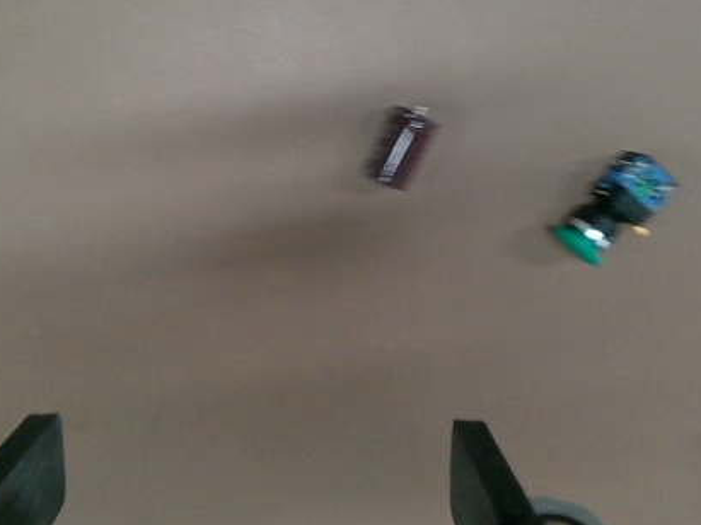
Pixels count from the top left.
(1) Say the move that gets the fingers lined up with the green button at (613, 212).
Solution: 22.0 cm to the right / 1.3 cm up
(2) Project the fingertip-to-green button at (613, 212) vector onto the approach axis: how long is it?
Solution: 28.0 cm
